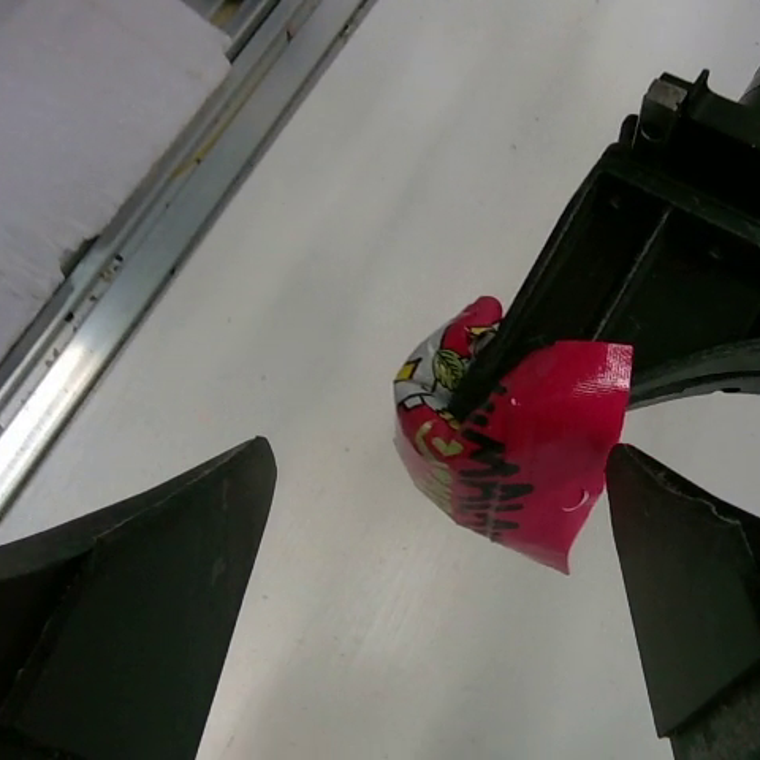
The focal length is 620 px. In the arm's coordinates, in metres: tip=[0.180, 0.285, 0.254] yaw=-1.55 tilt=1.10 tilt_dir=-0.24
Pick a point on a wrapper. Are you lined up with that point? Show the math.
Wrapper: at (510, 436)
Spot straight below the gripper: (416, 459)
Offset right in the picture ≈ 0.017 m
Offset up in the picture ≈ 0.006 m
Picture right, in the arm's axes = (cos(yaw), sin(yaw)) = (cos(-1.55), sin(-1.55)) = (0.021, -1.000)
Picture up, in the arm's axes = (-sin(yaw), cos(yaw)) = (1.000, 0.021)
Move = offset right × picture right + offset up × picture up = 0.017 × (0.021, -1.000) + 0.006 × (1.000, 0.021) = (0.006, -0.017) m
New position = tip + move = (0.180, 0.285) + (0.006, -0.017) = (0.186, 0.268) m
Length of the move = √(0.006² + (-0.017)²) = 0.018 m
Lined up (within 0.02 m)? 0.018 < 0.02, so yes
